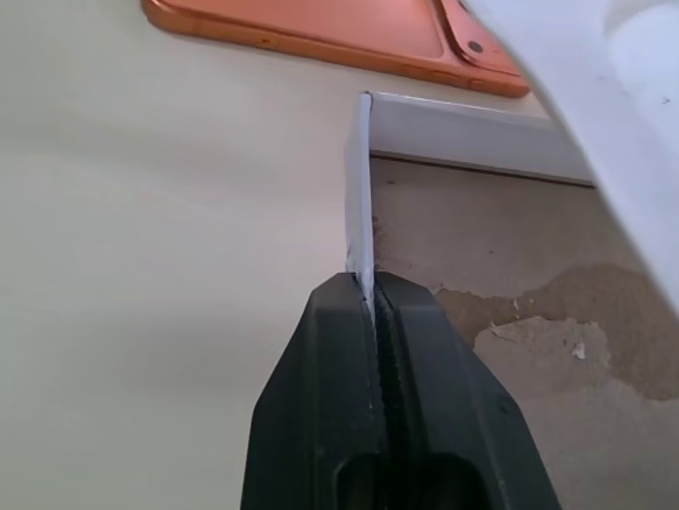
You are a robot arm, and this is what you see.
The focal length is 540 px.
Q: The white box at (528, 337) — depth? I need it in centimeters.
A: 12.0
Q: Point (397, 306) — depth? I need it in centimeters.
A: 7.6
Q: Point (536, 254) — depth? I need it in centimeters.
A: 13.2
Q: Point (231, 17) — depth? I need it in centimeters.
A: 19.3
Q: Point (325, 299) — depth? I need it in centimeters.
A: 8.1
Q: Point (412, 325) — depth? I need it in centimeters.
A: 7.2
